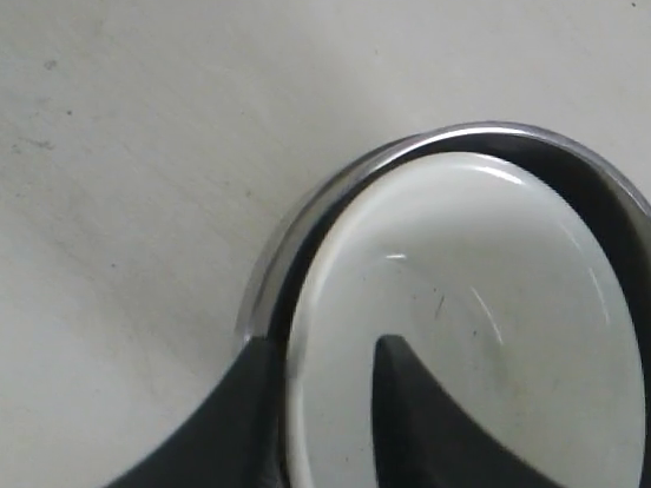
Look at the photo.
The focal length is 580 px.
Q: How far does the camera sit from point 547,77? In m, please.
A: 0.263 metres
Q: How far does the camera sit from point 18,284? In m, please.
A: 0.186 metres
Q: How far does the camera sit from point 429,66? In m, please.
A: 0.242 metres
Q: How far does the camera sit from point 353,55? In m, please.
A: 0.229 metres
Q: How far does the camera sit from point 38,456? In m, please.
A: 0.186 metres
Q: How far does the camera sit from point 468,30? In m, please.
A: 0.249 metres
